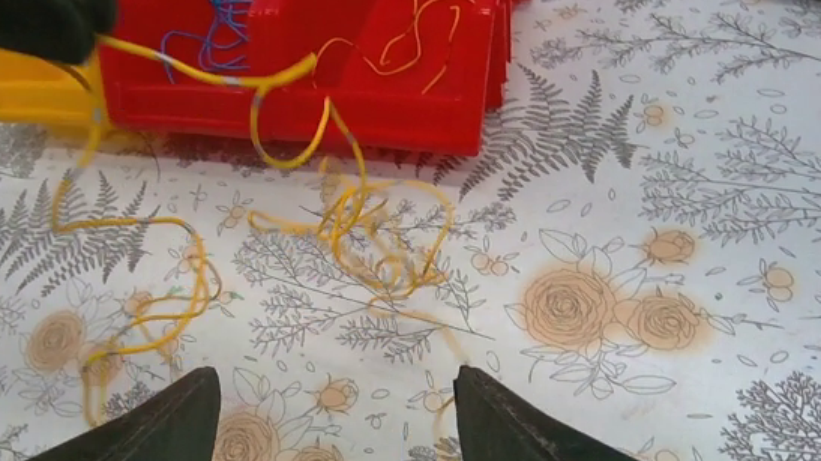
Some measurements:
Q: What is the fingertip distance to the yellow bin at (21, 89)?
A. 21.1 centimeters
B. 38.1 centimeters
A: B. 38.1 centimeters
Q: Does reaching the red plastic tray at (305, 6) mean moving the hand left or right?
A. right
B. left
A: B. left
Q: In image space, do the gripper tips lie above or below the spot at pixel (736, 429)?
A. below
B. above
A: B. above
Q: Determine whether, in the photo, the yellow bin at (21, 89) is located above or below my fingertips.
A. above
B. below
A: A. above
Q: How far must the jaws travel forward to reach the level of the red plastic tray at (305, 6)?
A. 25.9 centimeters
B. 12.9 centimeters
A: A. 25.9 centimeters
